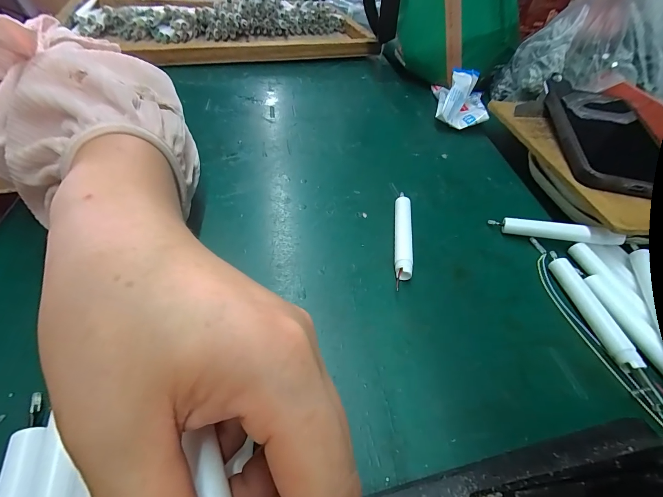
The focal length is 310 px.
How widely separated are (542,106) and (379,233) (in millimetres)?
250

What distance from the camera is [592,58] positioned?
374mm

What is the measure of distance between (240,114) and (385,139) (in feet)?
0.562

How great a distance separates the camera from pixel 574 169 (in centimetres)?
24.7

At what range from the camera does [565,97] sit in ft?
1.475

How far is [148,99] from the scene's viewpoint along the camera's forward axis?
0.186 m

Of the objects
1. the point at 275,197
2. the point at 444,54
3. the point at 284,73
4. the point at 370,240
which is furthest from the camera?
the point at 284,73

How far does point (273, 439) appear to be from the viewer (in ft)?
0.252

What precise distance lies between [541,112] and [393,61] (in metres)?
0.264

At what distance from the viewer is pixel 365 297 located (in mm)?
208

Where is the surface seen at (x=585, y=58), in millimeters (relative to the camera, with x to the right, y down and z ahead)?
(312, -233, 379)

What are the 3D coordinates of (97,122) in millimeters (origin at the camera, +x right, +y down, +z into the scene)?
(-118, -64, 156)

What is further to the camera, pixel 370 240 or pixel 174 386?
pixel 370 240

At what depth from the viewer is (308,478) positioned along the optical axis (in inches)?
2.97

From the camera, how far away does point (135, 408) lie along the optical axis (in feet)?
0.251

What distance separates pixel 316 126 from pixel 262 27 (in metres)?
0.337

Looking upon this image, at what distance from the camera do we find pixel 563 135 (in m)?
0.274

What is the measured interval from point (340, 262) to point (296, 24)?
0.552 meters

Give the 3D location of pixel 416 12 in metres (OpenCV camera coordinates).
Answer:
(0.104, -0.287, 0.376)

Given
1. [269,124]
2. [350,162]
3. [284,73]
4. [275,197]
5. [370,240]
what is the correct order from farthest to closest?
[284,73] → [269,124] → [350,162] → [275,197] → [370,240]

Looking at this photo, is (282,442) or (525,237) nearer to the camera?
(282,442)

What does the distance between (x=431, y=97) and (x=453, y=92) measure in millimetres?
87

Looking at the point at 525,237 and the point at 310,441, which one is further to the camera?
the point at 525,237
